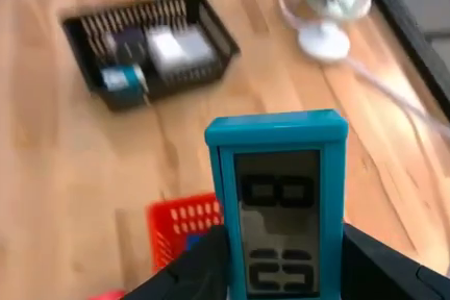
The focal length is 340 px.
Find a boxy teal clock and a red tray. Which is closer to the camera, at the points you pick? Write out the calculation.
Boxy teal clock: at (276, 151), depth ≈ 8.6 cm
Red tray: at (179, 218), depth ≈ 28.2 cm
Compare the depths: 8.6 < 28.2
Closer: boxy teal clock
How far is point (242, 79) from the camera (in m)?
0.41
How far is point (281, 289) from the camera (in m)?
0.10
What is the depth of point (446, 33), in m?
1.95
